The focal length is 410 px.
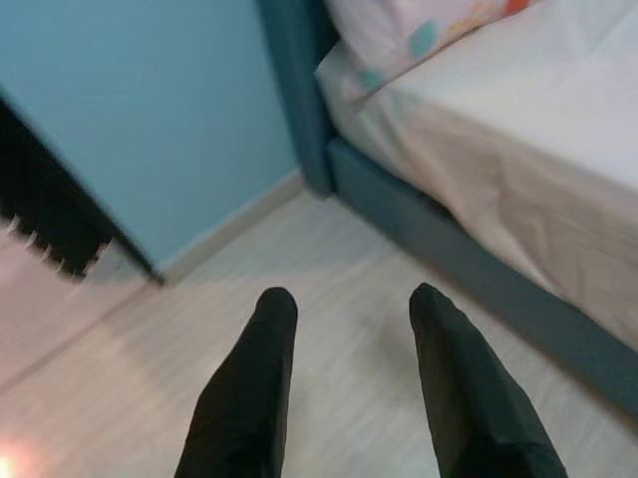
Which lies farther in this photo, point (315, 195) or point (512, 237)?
point (315, 195)

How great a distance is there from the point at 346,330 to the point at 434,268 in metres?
0.223

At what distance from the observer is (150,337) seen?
86.3cm

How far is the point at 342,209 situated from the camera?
3.159ft

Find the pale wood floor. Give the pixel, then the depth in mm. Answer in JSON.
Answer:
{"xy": [339, 270], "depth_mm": 848}

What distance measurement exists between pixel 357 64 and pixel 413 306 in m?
0.556

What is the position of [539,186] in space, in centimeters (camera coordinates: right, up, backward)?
(24.7, 5.9, -46.1)

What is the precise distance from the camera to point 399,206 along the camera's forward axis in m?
0.777

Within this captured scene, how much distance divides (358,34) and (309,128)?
0.910 feet

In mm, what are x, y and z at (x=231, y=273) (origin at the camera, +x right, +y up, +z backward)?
(-204, -79, -919)

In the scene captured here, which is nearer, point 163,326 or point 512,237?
point 512,237

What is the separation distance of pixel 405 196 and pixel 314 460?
1.525 ft

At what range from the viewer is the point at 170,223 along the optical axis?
838 mm

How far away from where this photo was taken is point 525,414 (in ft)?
0.214

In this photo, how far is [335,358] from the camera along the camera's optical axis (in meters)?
0.730

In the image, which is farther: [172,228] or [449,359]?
[172,228]

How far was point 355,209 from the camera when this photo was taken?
0.939 metres

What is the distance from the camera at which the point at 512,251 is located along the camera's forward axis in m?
0.556
